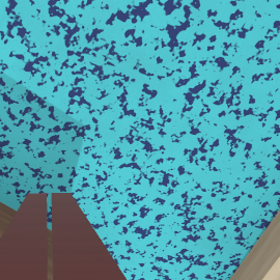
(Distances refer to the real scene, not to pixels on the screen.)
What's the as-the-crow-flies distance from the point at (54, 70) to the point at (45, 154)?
0.040 metres.
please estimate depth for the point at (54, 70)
0.237 metres.
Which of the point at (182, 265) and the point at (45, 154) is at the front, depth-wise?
The point at (45, 154).
